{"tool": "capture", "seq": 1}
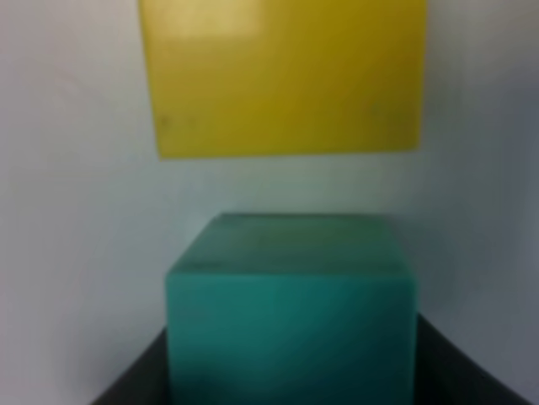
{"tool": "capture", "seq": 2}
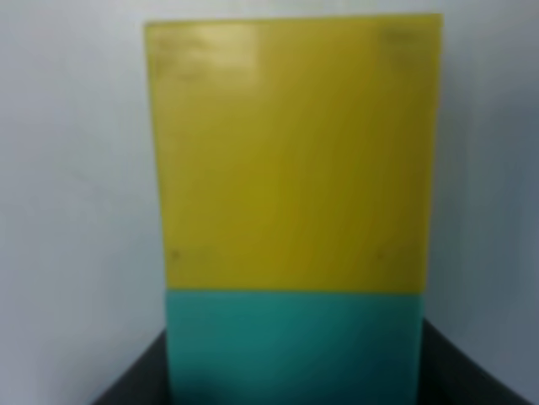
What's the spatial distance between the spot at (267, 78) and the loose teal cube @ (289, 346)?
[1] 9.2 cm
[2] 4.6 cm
[2]
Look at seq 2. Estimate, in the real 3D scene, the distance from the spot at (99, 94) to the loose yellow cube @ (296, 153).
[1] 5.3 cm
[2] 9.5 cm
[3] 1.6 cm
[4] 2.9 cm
[1]
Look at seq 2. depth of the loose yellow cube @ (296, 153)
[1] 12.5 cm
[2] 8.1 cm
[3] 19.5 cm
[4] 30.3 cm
[2]
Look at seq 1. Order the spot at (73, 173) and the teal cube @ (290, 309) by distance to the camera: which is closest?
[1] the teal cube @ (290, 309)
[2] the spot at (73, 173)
[1]
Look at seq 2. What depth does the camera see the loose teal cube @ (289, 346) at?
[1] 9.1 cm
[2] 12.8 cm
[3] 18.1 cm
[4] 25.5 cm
[1]
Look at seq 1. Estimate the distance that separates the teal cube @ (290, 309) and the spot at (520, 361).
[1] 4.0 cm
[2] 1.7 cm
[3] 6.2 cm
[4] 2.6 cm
[1]
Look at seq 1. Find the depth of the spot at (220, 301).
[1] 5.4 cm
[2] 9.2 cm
[2]
